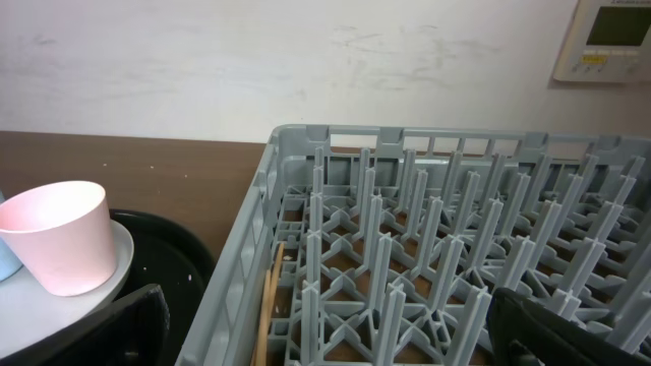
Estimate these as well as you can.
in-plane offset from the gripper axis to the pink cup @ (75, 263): left: 209 millimetres, then down: 106 millimetres
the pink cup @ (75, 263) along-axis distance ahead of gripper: 148 millimetres
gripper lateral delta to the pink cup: left: 209 millimetres
